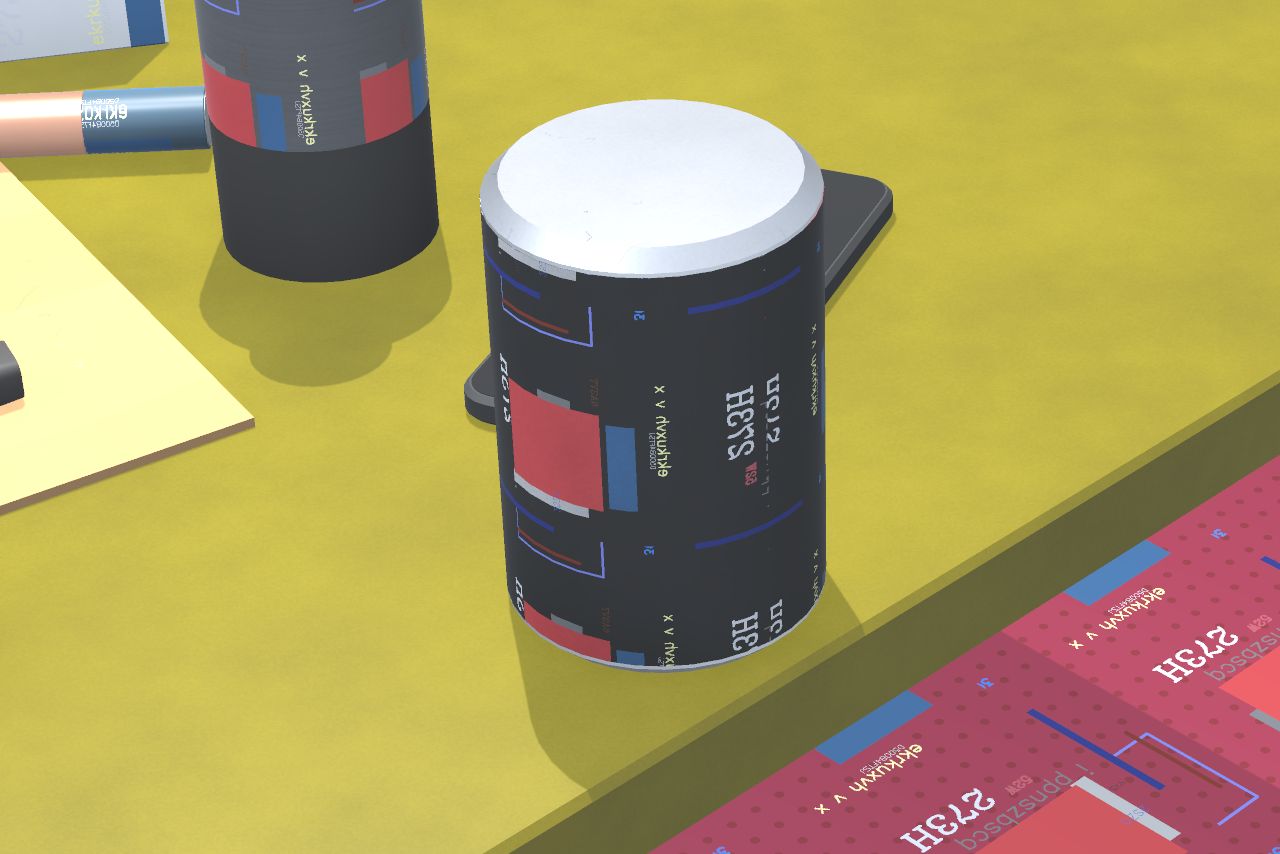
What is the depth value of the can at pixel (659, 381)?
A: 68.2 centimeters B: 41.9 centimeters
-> A: 68.2 centimeters
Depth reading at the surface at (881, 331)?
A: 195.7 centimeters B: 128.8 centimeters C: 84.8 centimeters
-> C: 84.8 centimeters
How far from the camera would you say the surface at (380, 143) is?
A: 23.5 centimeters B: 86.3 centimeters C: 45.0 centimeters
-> B: 86.3 centimeters
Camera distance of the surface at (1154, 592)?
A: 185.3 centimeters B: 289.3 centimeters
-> A: 185.3 centimeters
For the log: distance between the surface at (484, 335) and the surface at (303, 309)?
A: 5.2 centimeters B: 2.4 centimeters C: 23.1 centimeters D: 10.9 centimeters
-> A: 5.2 centimeters
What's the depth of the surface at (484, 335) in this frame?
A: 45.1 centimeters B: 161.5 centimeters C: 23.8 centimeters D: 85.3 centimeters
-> D: 85.3 centimeters
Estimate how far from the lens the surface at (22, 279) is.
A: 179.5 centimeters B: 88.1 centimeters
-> B: 88.1 centimeters
